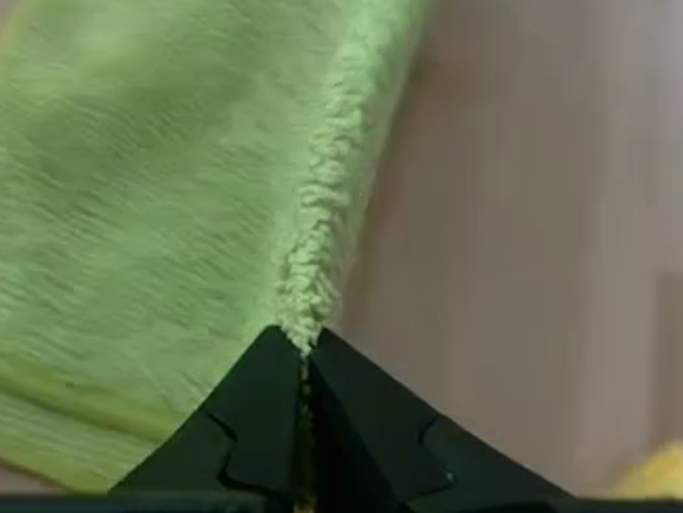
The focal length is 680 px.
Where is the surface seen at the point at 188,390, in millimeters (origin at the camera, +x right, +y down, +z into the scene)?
(-34, 30, 148)

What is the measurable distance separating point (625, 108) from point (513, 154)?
0.053 meters

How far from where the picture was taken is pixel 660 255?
22.2cm

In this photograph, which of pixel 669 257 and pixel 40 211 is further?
pixel 669 257

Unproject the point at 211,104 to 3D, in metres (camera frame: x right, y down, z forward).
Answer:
(-0.035, -0.040, 0.176)

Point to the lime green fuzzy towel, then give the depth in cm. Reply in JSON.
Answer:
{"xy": [179, 175], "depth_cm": 16.7}

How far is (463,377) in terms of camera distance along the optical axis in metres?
0.181

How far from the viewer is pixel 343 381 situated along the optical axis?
0.083 meters

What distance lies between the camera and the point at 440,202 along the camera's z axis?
19.9cm

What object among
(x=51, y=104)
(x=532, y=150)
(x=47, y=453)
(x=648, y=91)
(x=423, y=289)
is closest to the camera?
(x=47, y=453)

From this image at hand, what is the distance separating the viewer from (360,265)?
182 millimetres

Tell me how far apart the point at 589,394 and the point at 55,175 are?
0.150 metres

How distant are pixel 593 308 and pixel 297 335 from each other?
0.428 feet

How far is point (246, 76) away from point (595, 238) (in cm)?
11.4

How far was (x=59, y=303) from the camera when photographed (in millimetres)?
146

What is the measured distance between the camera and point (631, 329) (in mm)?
206

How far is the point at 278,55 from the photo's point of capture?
0.188 metres

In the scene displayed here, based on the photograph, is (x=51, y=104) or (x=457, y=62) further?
(x=457, y=62)
